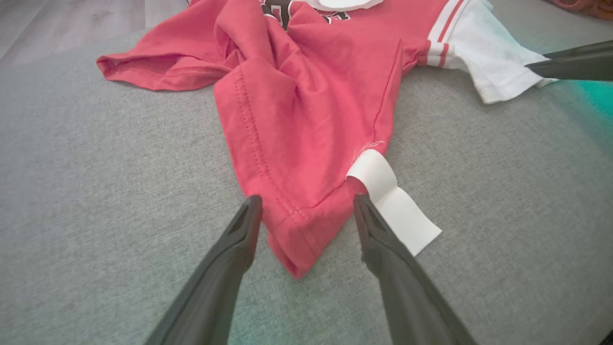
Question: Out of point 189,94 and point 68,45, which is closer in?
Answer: Going with point 189,94.

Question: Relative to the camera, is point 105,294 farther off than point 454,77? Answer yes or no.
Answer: no

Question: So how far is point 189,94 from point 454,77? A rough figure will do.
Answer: Around 0.21m.

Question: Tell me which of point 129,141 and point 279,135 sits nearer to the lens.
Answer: Point 279,135 is in front.

